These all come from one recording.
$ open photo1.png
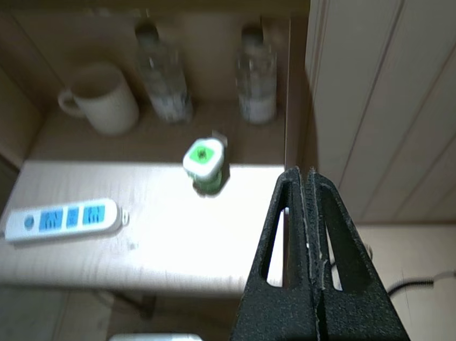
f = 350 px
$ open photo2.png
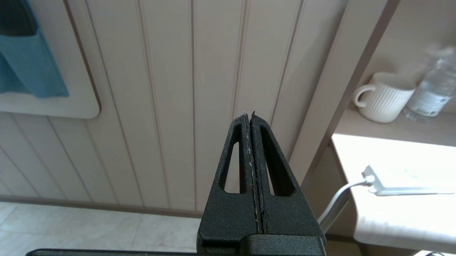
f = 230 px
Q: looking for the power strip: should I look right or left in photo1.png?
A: left
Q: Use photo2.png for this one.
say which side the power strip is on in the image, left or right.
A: right
